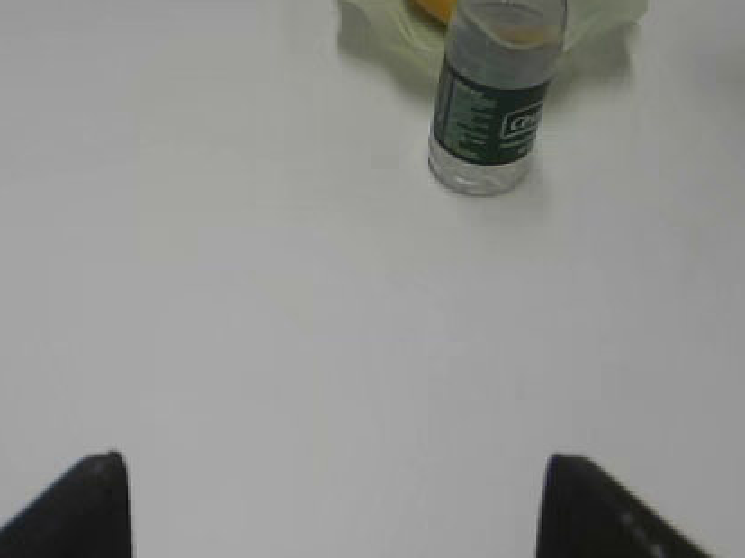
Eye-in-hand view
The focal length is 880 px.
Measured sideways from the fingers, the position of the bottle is four inches to the right.
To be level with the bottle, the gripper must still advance fourteen inches.
